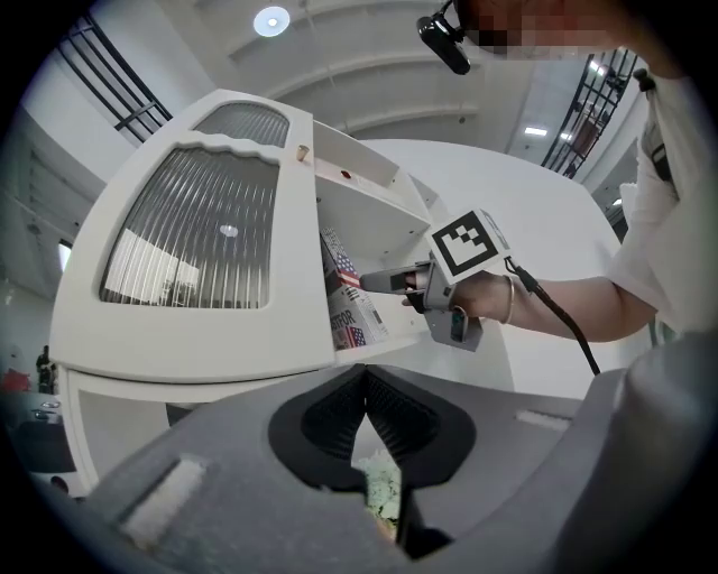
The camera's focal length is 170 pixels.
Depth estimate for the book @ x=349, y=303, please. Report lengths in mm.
about 322 mm

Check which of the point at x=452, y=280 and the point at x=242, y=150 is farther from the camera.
the point at x=242, y=150

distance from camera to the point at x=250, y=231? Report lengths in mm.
about 170 mm

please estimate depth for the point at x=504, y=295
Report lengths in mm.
about 162 mm

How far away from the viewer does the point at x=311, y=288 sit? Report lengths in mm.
about 177 mm

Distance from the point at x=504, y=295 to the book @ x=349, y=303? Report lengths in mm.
about 248 mm

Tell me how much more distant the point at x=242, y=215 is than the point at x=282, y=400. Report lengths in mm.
about 108 mm

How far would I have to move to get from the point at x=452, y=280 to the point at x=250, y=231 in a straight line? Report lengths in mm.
about 228 mm

